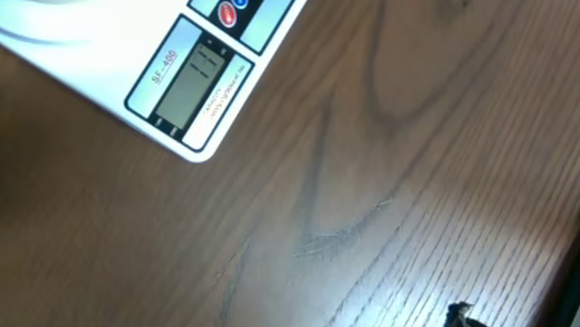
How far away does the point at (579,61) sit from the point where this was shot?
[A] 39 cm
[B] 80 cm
[A] 39 cm
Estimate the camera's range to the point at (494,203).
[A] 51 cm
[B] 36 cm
[B] 36 cm
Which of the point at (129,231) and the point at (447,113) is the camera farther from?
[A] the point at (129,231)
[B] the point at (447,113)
[B] the point at (447,113)
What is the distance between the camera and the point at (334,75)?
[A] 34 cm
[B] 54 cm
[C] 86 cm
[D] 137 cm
[A] 34 cm
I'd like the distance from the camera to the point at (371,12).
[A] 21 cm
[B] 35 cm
[B] 35 cm
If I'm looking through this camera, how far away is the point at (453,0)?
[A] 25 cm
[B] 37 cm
[B] 37 cm
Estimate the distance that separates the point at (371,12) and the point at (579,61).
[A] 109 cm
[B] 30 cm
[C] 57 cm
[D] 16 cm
[D] 16 cm
